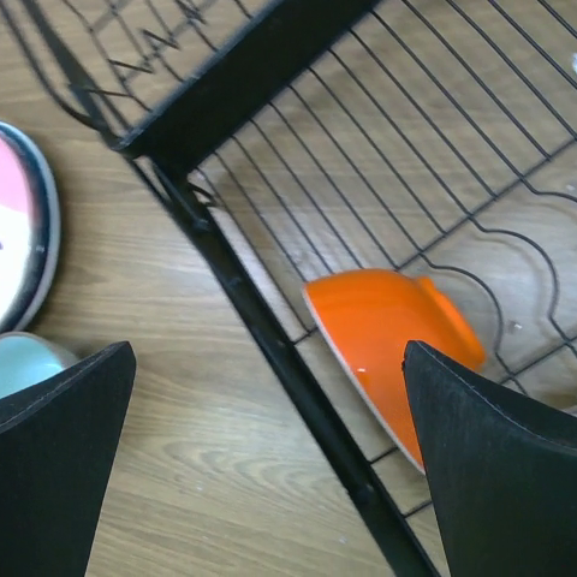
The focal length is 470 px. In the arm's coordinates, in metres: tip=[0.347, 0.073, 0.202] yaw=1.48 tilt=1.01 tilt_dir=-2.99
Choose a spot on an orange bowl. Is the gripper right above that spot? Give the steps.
Orange bowl: at (369, 313)
Where the gripper would land: (323, 348)
Offset right in the picture ≈ 0.018 m
Offset up in the picture ≈ 0.015 m
Picture right, in the arm's axes = (cos(yaw), sin(yaw)) = (cos(1.48), sin(1.48)) = (0.091, 0.996)
Picture up, in the arm's axes = (-sin(yaw), cos(yaw)) = (-0.996, 0.091)
Move = offset right × picture right + offset up × picture up = 0.018 × (0.091, 0.996) + 0.015 × (-0.996, 0.091) = (-0.013, 0.019) m
Goal = tip + move = (0.347, 0.073) + (-0.013, 0.019) = (0.334, 0.092) m
Length of the move = √((-0.013)² + 0.019²) = 0.023 m
Lined up (within 0.02 m)? 0.023 ≥ 0.02, so no
